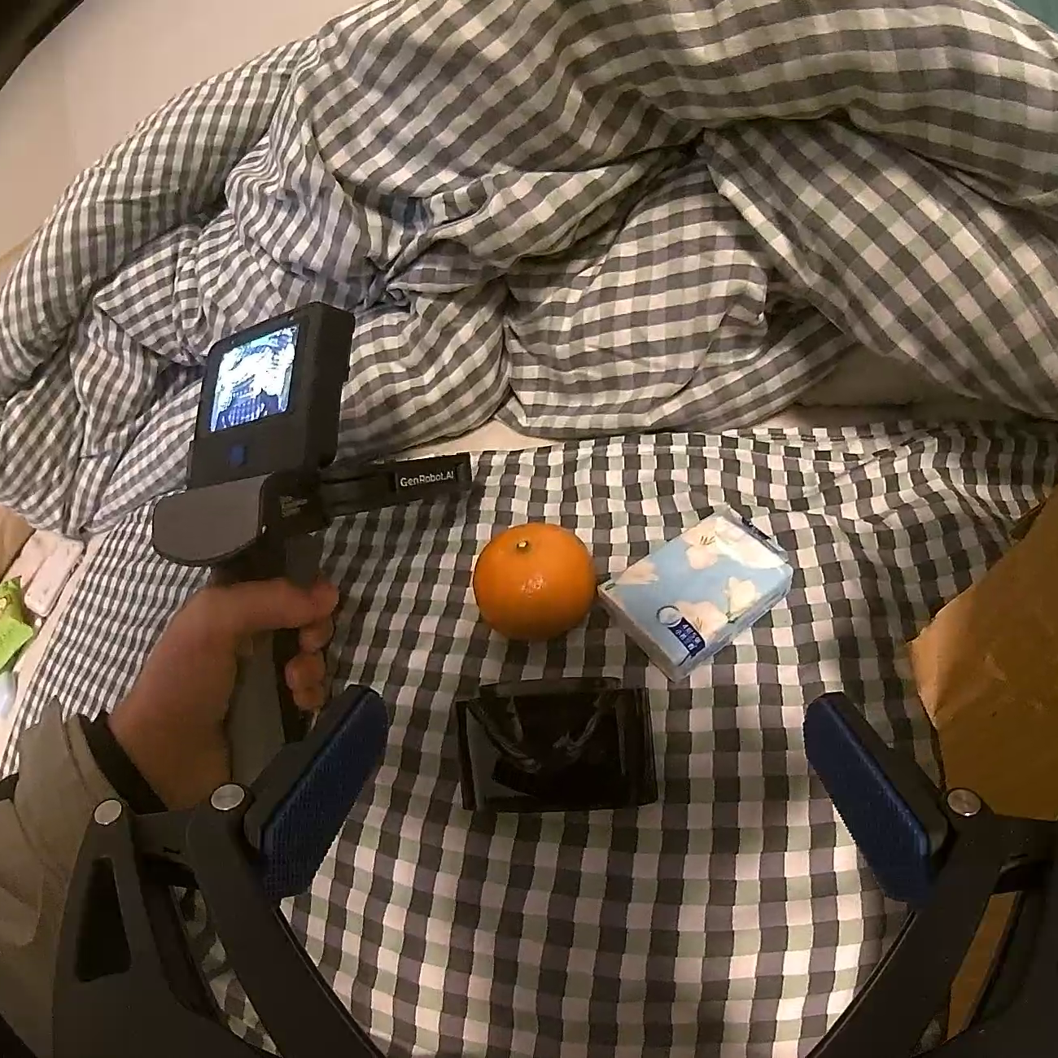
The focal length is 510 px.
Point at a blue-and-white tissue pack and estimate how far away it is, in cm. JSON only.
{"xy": [697, 599], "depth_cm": 20.5}
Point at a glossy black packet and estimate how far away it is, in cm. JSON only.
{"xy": [558, 754], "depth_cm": 16.7}
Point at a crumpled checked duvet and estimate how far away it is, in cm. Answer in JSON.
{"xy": [640, 245], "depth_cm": 25.0}
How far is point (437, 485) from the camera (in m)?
0.22
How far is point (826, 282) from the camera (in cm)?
19.5
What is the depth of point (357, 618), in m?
0.25
